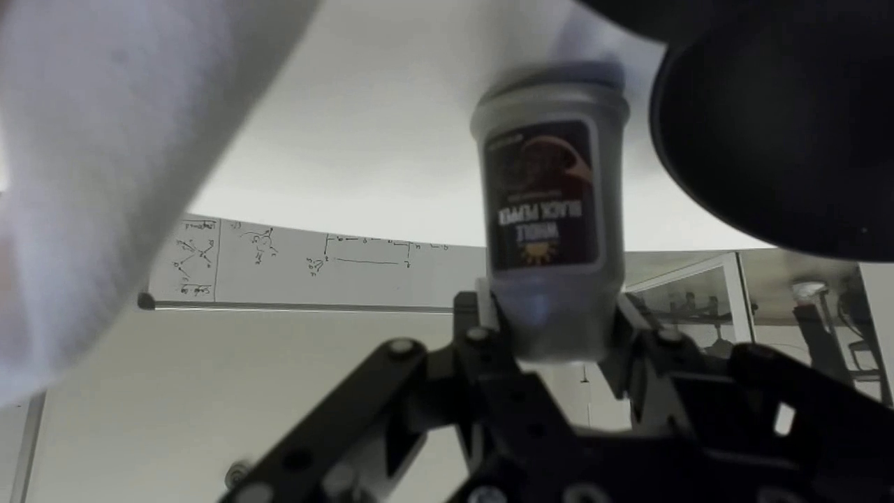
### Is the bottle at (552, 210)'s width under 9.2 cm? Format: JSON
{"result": true}

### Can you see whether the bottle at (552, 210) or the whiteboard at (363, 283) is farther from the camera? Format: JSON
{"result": "whiteboard"}

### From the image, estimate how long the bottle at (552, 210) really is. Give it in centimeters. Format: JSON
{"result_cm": 7.8}

